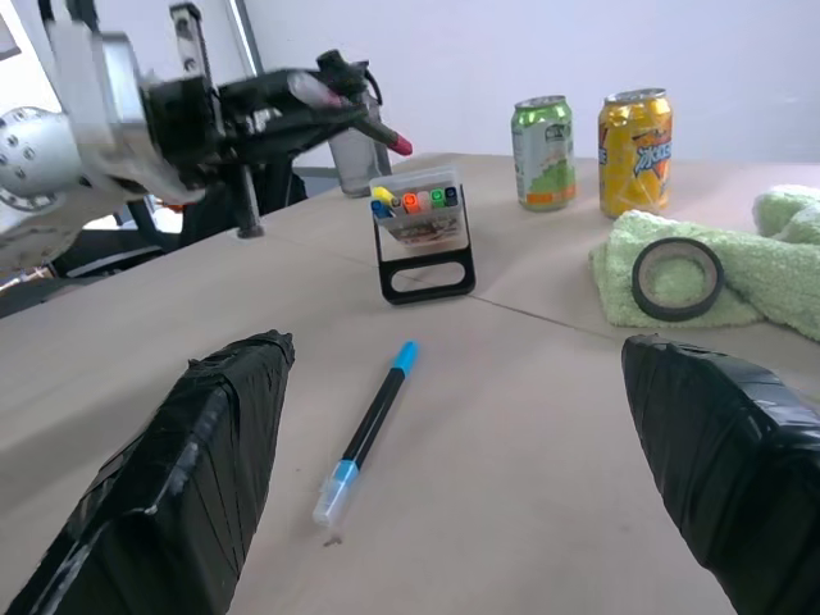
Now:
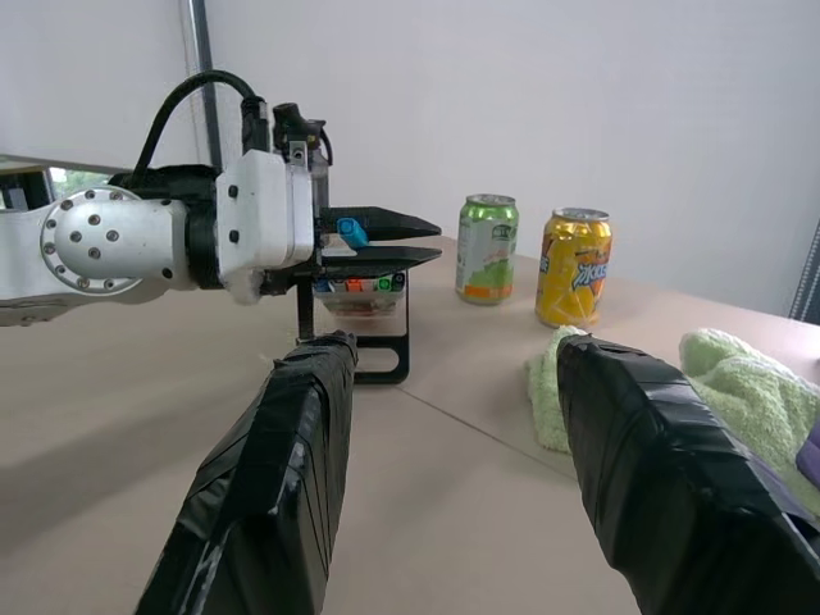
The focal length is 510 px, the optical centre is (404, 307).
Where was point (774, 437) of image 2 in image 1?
out of view
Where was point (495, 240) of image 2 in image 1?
[549, 141]
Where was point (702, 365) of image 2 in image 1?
[777, 223]
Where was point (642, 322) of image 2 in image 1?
[718, 199]
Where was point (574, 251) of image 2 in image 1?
[631, 136]
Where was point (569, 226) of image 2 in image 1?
[623, 110]
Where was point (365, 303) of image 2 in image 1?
[427, 224]
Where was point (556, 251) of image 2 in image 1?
[613, 140]
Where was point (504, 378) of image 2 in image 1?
[571, 272]
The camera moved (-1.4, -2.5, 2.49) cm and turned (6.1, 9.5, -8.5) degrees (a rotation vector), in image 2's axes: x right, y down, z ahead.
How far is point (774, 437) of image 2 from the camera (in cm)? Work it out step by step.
Same point in image 1: out of view, so can't triangulate
Estimated depth ≈ 27.4 cm
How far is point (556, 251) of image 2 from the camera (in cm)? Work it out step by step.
Same point in image 1: (613, 140)
Lens distortion: small
Corrected for the turn = (613, 140) rotated by (-6.1, -9.5, 8.5) degrees = (533, 229)
Shift in x = 533 - 556 = -23 px
Pixels from centre = 533 - 404 = 129 px
Depth = (focal length × move right - pixels from centre × move ahead) / shift = (510 × (-1.4) - 129 × 2.49) / (-23) = (-714 - 321.21) / (-23) = -1035.21 / (-23) = 45.0 cm
